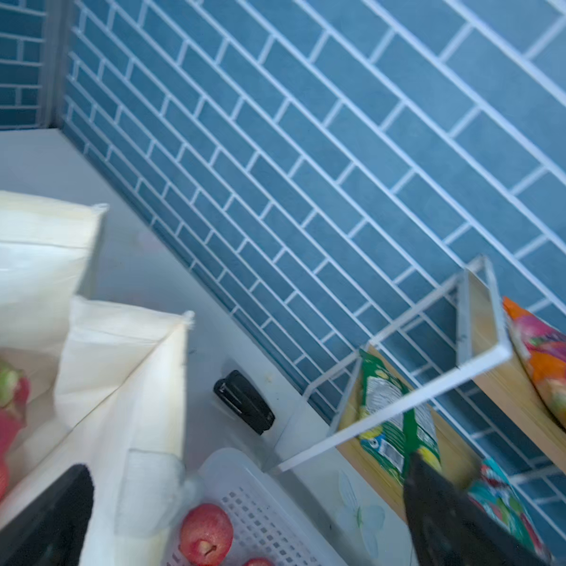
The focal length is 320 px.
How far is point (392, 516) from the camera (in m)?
0.560
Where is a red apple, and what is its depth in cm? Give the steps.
Position in the image: (207, 531)
Opposite edges: (180, 533), (233, 536)
Apparent size = sqrt((233 - 180)^2 + (536 - 533)^2) = 53 px
True size ≈ 5.9 cm
Depth = focal length * true size / apparent size = 320 * 5.9 / 53 = 35.6 cm
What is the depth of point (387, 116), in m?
0.399
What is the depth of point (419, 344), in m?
0.490
